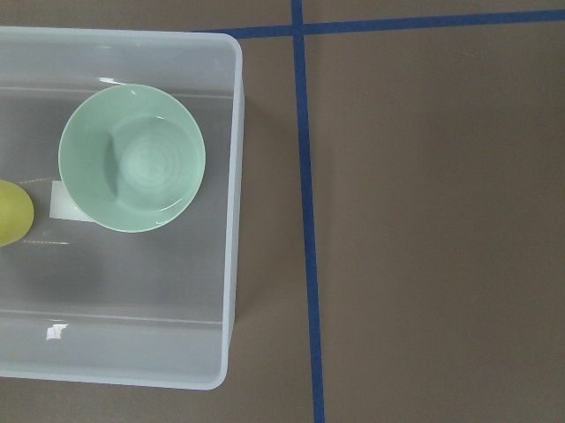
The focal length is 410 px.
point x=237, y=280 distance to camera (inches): 14.7
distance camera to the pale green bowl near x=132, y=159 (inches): 14.7
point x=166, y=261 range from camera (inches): 14.7
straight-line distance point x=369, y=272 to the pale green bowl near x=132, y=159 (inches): 9.4
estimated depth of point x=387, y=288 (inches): 14.6
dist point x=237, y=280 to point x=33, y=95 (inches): 9.9
